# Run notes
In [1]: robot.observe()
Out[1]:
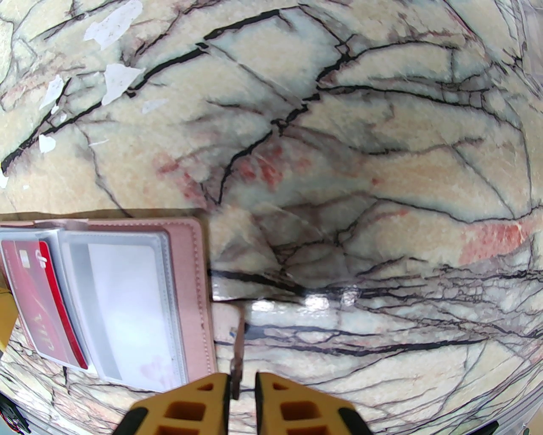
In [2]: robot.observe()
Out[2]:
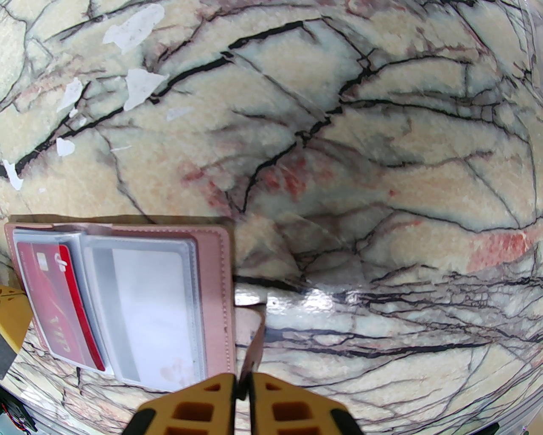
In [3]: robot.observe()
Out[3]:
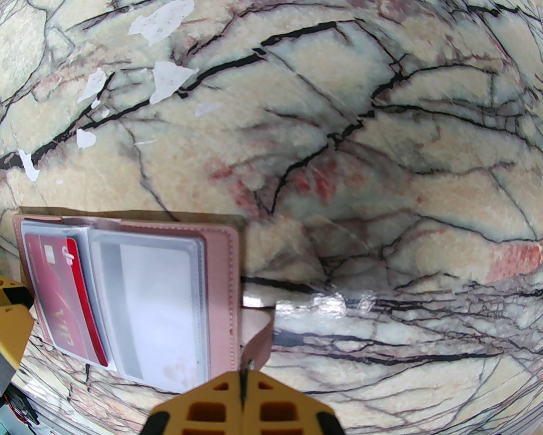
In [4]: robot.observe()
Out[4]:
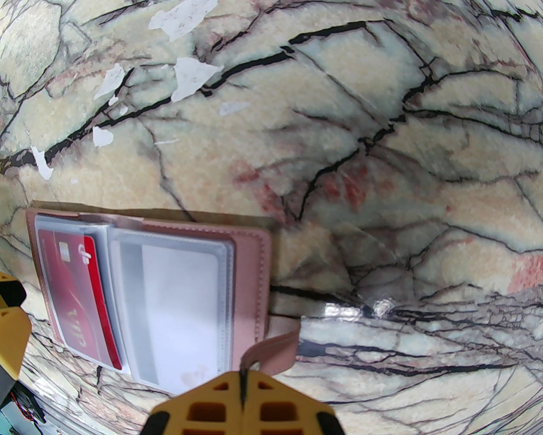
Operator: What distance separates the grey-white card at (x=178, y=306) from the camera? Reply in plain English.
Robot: The image puts the grey-white card at (x=178, y=306) at a depth of 12.1 cm.
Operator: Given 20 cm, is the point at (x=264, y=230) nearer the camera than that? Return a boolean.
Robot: True
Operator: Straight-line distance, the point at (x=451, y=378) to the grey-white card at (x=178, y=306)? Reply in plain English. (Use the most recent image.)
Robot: The Euclidean distance from the point at (x=451, y=378) to the grey-white card at (x=178, y=306) measures 16.1 cm.
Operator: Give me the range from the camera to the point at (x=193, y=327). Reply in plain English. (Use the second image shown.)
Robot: The point at (x=193, y=327) has a depth from the camera of 12.7 cm.
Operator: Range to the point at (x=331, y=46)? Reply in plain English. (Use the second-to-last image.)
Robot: Seen from the camera, the point at (x=331, y=46) lies at a depth of 10.2 cm.
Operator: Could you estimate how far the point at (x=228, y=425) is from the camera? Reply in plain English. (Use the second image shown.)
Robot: The camera sees the point at (x=228, y=425) at a depth of 5.4 cm.
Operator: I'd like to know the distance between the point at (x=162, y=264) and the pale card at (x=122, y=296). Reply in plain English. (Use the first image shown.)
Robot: The point at (x=162, y=264) and the pale card at (x=122, y=296) are 3.0 cm apart.
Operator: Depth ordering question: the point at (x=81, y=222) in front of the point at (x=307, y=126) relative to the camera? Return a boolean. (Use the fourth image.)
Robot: False
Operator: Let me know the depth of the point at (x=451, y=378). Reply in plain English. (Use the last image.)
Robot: Seen from the camera, the point at (x=451, y=378) lies at a depth of 10.9 cm.
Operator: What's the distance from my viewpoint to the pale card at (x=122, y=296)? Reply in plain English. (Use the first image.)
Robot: The z-distance from the camera to the pale card at (x=122, y=296) is 12.3 cm.
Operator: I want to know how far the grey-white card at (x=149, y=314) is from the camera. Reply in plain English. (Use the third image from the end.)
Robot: The camera sees the grey-white card at (x=149, y=314) at a depth of 12.9 cm.
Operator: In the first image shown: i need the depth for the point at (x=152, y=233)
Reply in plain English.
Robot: As far as I can tell, the point at (x=152, y=233) is 11.7 cm from the camera.
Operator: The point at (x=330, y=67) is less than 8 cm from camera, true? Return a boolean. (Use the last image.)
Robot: False
